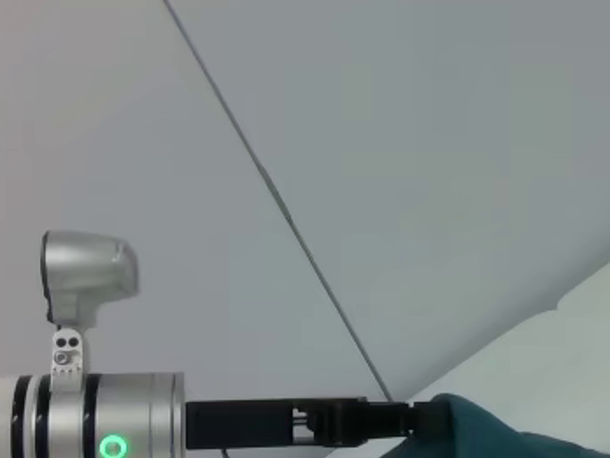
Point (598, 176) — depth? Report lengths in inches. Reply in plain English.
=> Point (598, 176) is at a depth of 37.5 inches.
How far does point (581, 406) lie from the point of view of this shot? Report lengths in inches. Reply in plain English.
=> In camera coordinates, point (581, 406) has a depth of 26.9 inches.
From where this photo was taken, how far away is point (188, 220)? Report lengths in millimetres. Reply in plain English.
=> Point (188, 220) sits 847 millimetres from the camera.
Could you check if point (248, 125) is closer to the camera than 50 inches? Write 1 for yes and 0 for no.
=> 1
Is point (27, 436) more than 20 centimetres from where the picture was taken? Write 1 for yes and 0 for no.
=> 1
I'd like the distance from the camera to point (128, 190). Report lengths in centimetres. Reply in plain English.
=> In camera coordinates, point (128, 190) has a depth of 83.4 centimetres.
